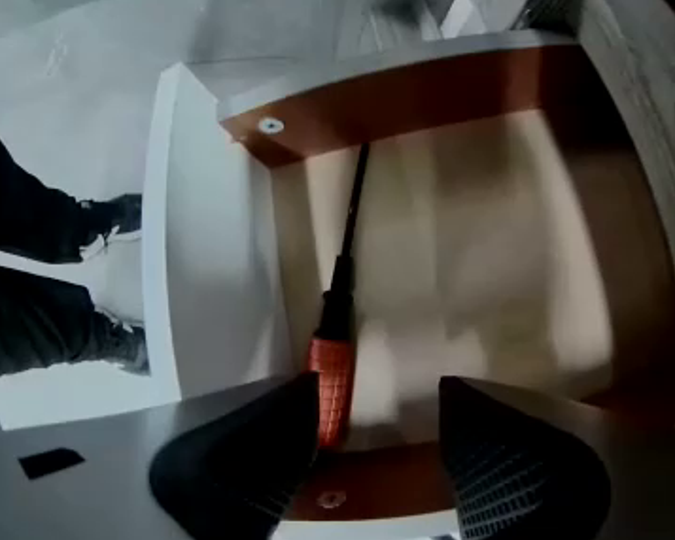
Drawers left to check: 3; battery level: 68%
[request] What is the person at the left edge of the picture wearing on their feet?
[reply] Dark shoes with laces
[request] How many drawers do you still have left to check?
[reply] 3 drawers
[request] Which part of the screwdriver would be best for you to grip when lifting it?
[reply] Its thick handle
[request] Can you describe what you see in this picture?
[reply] An open drawer holds a screwdriver with a red and black handle, with your two black gripper fingers over it and a person's legs standing at the left.
[request] Range to pixel (454, 55)? No need to be exact.
[reply] 8 cm.
[request] How far from the camera would you say the screwdriver at (333, 327) is? No need to be exact.
[reply] 14 cm.
